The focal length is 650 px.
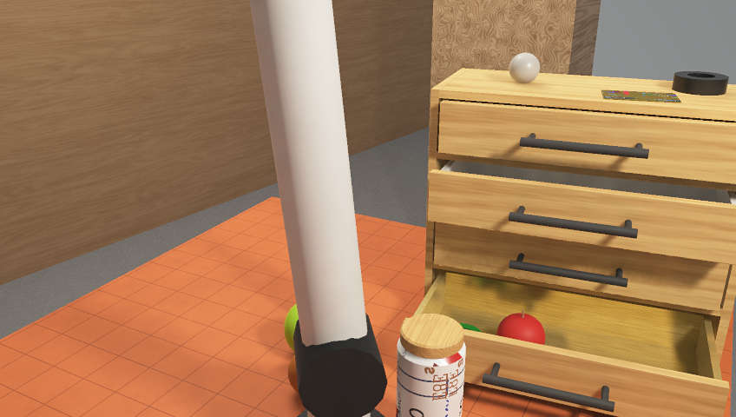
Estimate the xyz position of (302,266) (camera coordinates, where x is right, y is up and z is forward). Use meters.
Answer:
(-0.058, -0.051, 0.574)

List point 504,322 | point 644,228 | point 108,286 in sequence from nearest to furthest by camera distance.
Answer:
point 644,228
point 504,322
point 108,286

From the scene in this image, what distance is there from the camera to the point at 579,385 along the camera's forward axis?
2.407 ft

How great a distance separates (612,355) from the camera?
2.744ft

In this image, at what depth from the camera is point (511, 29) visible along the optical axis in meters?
2.646

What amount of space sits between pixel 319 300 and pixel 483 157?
1.153 ft

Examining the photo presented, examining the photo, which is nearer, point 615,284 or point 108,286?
point 615,284

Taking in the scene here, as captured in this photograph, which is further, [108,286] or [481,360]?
[108,286]

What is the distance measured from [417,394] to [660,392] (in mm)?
275

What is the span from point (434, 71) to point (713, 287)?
2.206 metres

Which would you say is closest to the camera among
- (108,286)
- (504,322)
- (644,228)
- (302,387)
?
(302,387)

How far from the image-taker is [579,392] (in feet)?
2.417

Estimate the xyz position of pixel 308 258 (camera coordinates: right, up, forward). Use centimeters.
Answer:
(-5.2, -4.4, 56.8)

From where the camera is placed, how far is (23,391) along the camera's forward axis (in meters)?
0.793

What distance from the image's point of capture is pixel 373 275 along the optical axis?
107.1 cm

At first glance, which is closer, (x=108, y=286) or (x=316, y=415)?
(x=316, y=415)

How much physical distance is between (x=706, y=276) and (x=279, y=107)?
0.562 meters

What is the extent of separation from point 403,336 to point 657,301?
36.8 cm

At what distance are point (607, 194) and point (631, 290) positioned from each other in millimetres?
148

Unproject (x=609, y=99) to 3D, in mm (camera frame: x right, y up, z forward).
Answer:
(287, 129, 772)

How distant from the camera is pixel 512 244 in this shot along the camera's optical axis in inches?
33.52

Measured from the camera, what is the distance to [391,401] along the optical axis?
77.3cm

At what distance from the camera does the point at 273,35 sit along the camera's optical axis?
19.51 inches
